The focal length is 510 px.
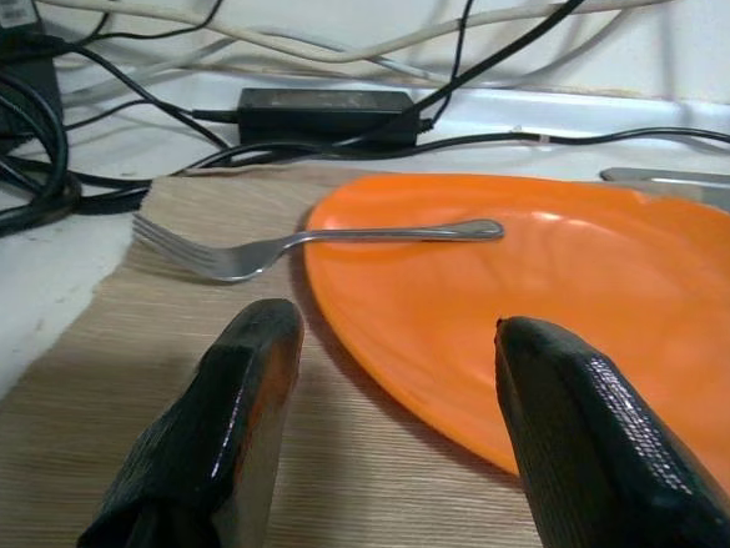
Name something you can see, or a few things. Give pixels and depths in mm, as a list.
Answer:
- metal fork [377, 235]: 252 mm

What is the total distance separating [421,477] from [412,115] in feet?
0.925

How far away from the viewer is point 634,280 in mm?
243

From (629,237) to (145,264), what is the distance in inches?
9.91

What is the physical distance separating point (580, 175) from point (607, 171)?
0.021m

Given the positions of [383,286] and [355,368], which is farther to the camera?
[383,286]

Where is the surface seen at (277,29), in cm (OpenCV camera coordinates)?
(-6.7, -18.7, 38.8)

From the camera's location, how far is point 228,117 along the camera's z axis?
0.373 meters

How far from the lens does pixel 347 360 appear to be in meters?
0.187

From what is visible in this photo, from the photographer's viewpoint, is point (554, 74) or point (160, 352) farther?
point (554, 74)

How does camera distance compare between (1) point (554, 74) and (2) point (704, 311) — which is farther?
(1) point (554, 74)

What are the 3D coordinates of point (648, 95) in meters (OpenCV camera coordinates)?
(0.238, -0.150, 0.430)

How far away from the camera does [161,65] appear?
39.3 cm

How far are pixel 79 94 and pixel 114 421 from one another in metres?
0.331

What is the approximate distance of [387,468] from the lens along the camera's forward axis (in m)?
0.150

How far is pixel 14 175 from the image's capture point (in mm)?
267

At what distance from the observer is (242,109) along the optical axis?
0.355 m

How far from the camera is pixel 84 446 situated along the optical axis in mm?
150
